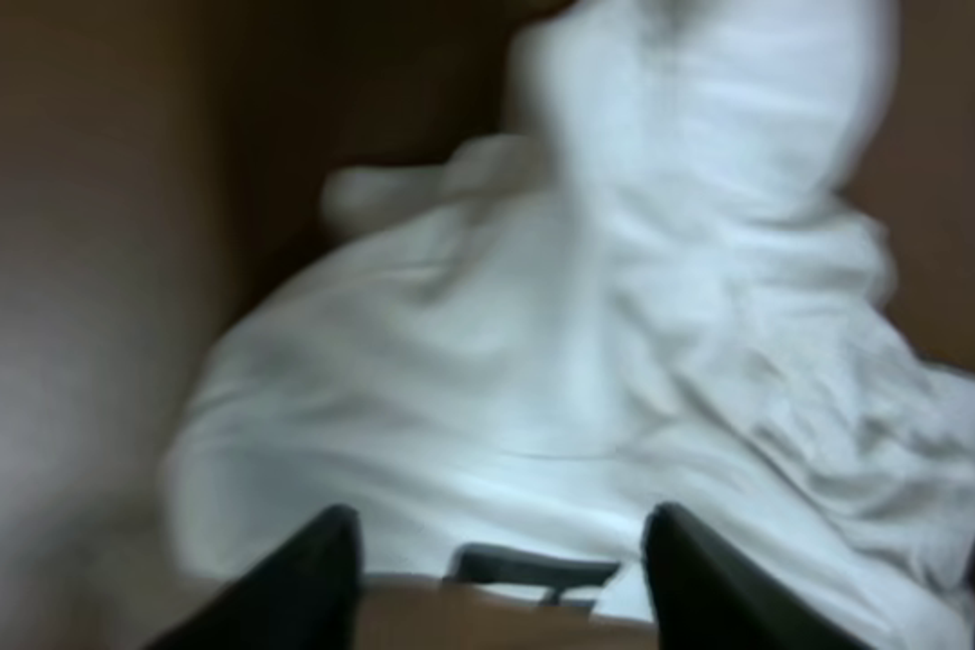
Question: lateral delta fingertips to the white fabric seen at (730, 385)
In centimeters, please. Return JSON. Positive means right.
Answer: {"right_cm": 11.6}

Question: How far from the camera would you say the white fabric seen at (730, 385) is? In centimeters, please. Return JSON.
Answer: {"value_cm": 30.0}

